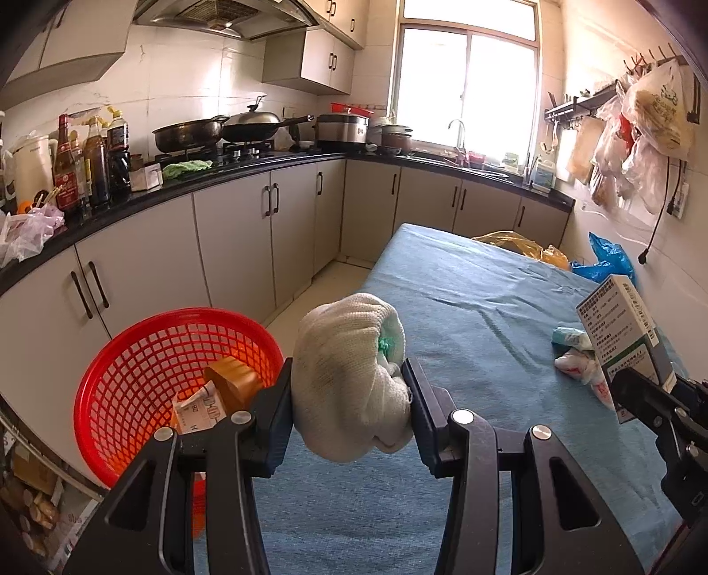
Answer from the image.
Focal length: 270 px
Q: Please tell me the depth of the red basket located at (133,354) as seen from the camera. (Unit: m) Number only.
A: 0.22
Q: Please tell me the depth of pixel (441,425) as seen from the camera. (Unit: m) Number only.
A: 0.07
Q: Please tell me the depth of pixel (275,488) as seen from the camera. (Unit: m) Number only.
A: 0.13
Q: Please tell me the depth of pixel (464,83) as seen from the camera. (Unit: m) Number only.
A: 1.49
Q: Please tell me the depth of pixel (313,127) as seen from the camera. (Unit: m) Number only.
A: 1.73
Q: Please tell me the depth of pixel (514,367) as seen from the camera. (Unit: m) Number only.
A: 0.23
